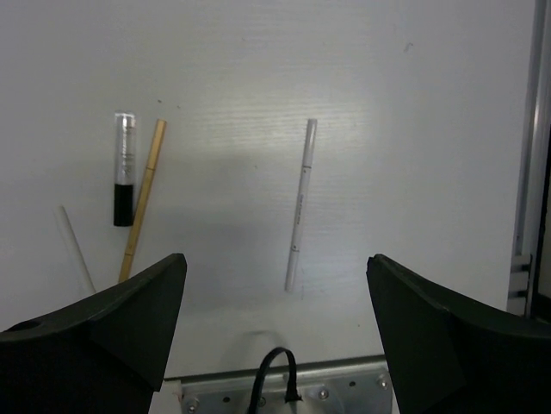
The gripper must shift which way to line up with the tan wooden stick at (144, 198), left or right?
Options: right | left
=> left
